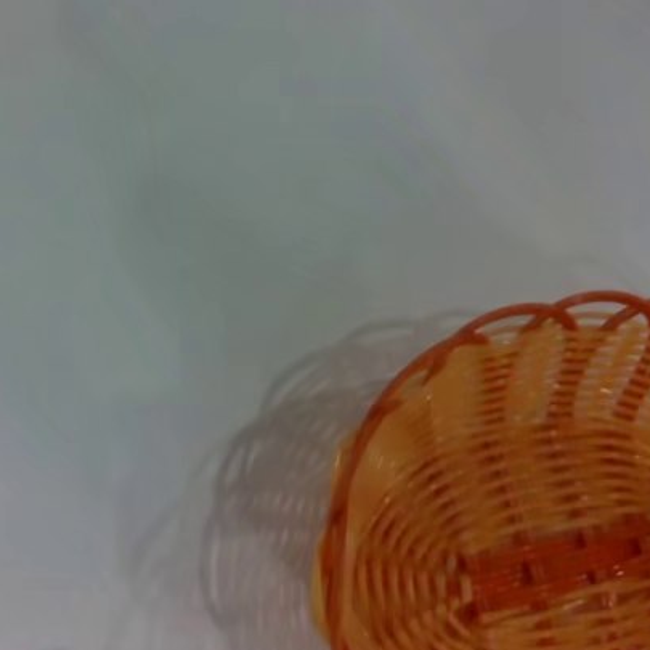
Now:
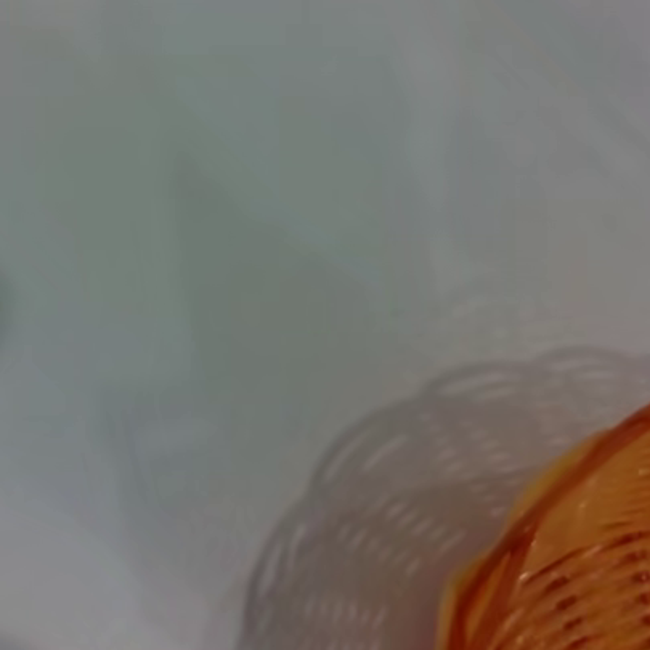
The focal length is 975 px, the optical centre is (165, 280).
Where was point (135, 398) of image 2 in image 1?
[186, 346]
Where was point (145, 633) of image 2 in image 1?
[181, 513]
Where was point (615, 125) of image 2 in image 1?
[551, 203]
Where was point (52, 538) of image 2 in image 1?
[119, 434]
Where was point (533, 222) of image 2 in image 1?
[486, 263]
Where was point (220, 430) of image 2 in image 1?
[246, 378]
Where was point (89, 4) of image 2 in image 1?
[172, 70]
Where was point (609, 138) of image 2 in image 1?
[546, 211]
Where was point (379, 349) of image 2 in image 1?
[366, 337]
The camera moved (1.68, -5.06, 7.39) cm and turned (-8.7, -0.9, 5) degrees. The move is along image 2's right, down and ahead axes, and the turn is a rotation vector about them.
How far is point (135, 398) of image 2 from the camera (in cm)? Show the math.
Same point in image 1: (186, 346)
Lens distortion: small
Corrected for the turn = (186, 346) rotated by (8.7, 0.9, -5) degrees = (201, 195)
Parallax in y = 195 - 398 = -203 px
Pixels from centre = 195 - 280 = -85 px
Depth = (focal length * move down - pixels from centre * move ahead) / parallax = (975 * (-5.06) - (-85) * 7.39) / (-203) = (-4933.5 - (-628.15)) / (-203) = -4305.35 / (-203) = 21.2 cm
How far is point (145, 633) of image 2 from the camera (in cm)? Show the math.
Same point in image 1: (181, 513)
Lens distortion: small
Corrected for the turn = (181, 513) rotated by (8.7, 0.9, -5) degrees = (209, 358)
Parallax in y = 358 - 633 = -275 px
Pixels from centre = 358 - 280 = 78 px
Depth = (focal length * move down - pixels from centre * move ahead) / parallax = (975 * (-5.06) - 78 * 7.39) / (-275) = (-4933.5 - 576.42) / (-275) = -5509.92 / (-275) = 20.0 cm
